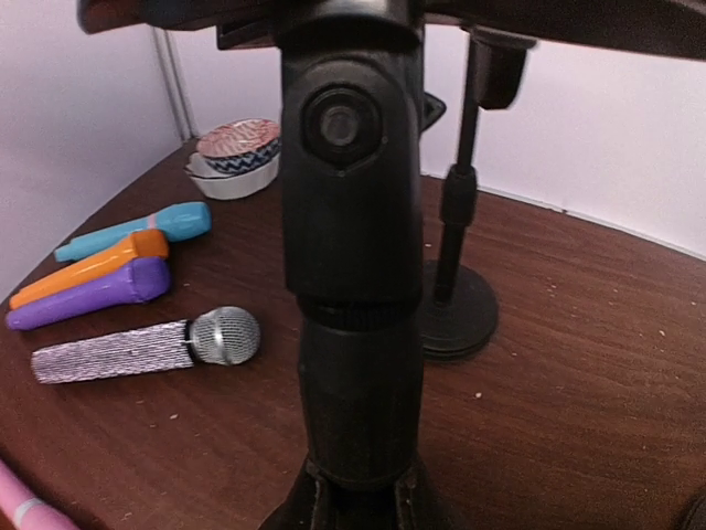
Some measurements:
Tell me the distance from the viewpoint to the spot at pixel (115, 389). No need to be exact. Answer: 11 in
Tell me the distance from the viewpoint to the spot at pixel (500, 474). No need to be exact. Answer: 9 in
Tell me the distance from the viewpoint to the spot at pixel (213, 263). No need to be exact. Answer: 16 in
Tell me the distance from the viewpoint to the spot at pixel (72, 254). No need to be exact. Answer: 15 in
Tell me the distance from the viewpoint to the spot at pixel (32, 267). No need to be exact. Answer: 17 in
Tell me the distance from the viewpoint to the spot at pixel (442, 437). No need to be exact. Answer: 10 in
